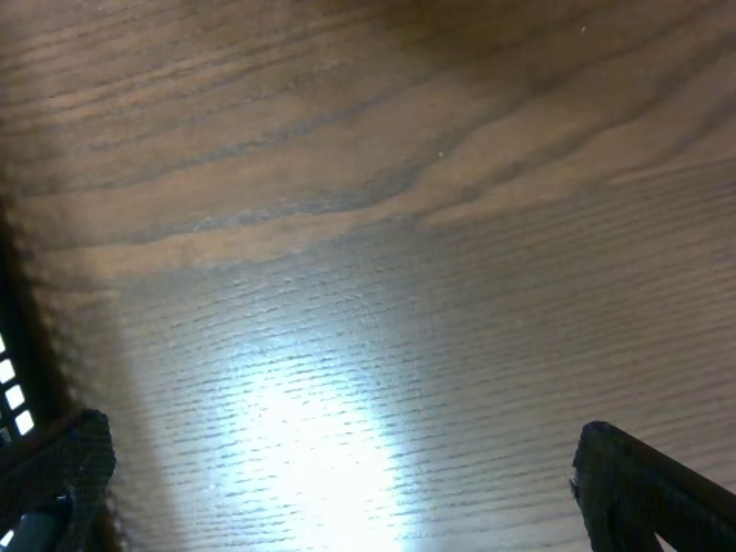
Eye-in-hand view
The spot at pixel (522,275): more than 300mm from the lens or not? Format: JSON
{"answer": false}
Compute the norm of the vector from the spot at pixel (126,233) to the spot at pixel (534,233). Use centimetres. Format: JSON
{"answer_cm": 17.6}
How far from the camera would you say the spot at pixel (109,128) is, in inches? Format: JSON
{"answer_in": 8.0}
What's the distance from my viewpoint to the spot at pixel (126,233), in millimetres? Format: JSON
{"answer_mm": 214}
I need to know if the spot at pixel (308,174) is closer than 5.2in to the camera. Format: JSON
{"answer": false}
